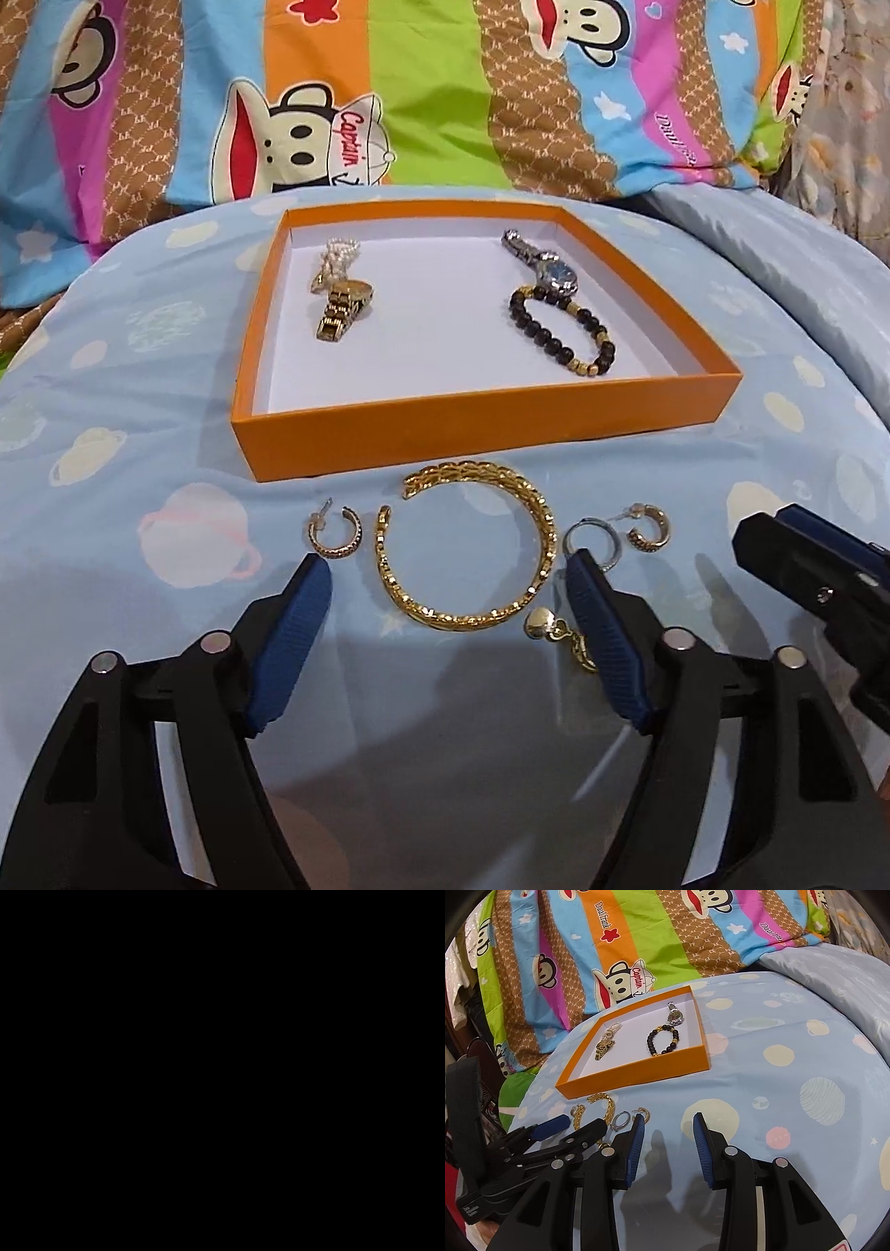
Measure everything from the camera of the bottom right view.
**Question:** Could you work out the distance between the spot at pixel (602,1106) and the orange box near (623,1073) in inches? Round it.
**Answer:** 2 inches

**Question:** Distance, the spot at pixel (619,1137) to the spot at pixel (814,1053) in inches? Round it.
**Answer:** 8 inches

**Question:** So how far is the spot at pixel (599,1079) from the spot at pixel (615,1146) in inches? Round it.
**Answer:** 5 inches

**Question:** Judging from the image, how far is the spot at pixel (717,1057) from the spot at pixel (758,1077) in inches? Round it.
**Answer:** 2 inches

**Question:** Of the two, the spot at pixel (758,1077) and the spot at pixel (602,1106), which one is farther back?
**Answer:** the spot at pixel (602,1106)

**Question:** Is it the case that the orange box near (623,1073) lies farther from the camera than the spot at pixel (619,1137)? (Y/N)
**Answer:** Y

